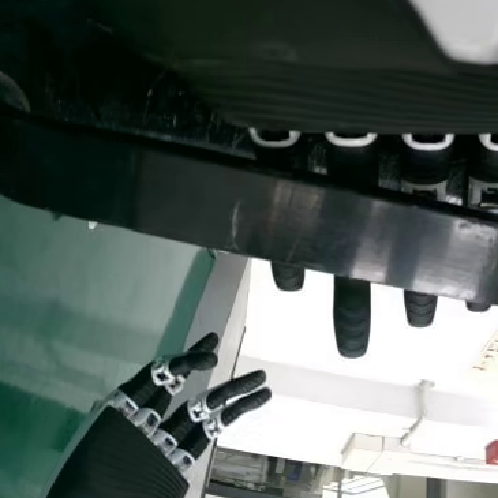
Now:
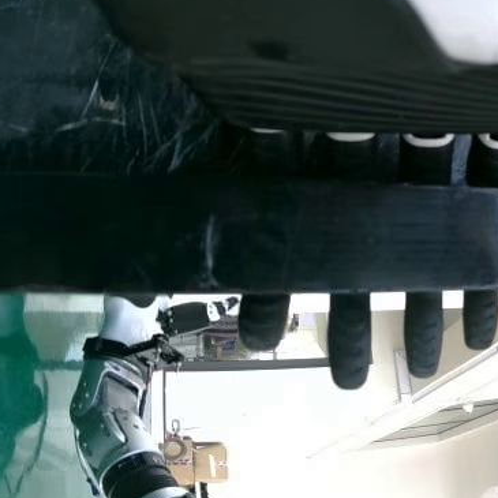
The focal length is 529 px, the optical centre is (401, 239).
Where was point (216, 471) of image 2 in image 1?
out of view
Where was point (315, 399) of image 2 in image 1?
out of view
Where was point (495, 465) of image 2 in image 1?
out of view
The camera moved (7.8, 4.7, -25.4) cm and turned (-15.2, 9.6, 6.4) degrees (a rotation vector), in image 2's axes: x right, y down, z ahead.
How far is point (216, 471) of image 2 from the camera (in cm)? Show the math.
Match in image 1: out of view, so can't triangulate
Depth ≈ 421.0 cm
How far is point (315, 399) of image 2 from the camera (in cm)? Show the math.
Match in image 1: out of view, so can't triangulate
Depth ≈ 327.9 cm
